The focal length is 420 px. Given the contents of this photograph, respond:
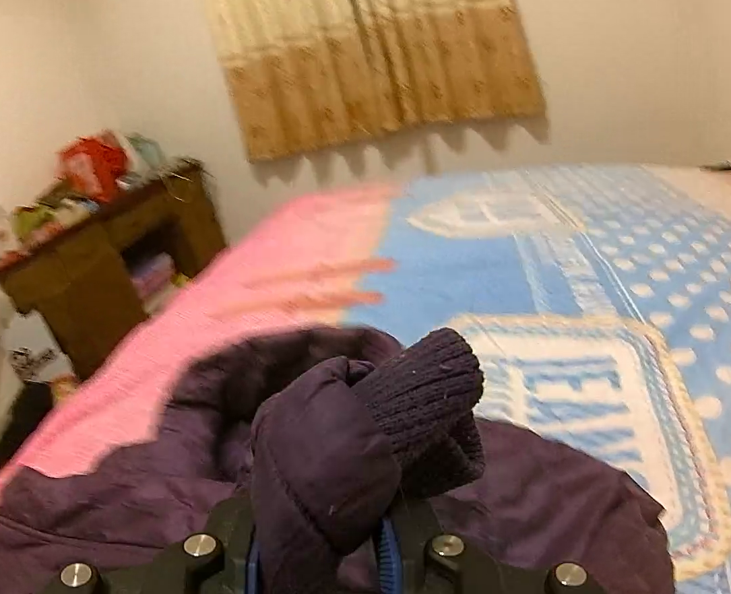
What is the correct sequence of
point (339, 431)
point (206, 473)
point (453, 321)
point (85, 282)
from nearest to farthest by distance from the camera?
point (339, 431), point (206, 473), point (453, 321), point (85, 282)

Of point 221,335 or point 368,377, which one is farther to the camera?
point 221,335

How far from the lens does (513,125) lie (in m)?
1.690

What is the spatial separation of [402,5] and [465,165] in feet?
2.571

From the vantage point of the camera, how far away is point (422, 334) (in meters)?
0.478

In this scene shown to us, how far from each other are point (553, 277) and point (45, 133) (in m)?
2.259

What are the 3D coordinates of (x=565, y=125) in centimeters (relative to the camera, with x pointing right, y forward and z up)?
(89.7, 162.6, 78.9)

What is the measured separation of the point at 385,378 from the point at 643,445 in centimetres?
29.8

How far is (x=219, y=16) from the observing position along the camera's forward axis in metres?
1.620

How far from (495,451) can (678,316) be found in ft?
1.079

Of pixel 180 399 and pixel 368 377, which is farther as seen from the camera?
pixel 180 399

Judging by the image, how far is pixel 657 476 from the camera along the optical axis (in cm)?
24.2

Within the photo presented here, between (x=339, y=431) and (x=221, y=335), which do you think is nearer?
(x=339, y=431)

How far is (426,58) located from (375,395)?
6.070ft

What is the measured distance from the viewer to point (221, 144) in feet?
6.581

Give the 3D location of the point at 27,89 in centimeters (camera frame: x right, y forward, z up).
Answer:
(-162.4, 142.5, 116.0)

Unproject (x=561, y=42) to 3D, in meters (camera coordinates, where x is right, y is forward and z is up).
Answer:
(0.872, 1.449, 1.140)

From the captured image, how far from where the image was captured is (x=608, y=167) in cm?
105.9

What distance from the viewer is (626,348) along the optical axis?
14.88 inches

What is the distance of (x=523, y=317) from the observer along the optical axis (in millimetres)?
466

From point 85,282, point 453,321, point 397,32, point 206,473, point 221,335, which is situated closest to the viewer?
point 206,473

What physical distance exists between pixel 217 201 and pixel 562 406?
7.138 ft

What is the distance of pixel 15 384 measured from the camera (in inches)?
52.79
